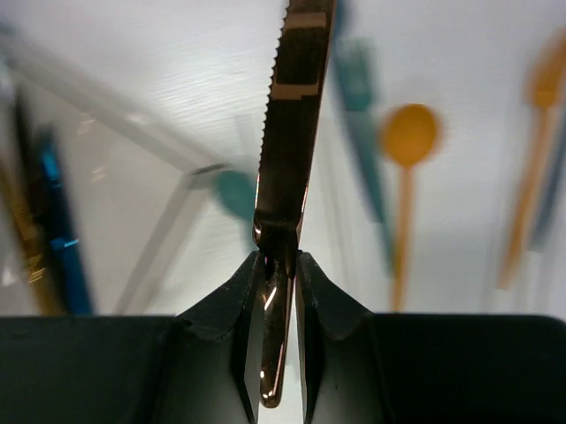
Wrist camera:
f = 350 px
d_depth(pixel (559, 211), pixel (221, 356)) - 19.8 cm
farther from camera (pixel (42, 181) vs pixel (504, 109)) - pixel (42, 181)
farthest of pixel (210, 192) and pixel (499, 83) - pixel (210, 192)
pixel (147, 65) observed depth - 28.5 cm
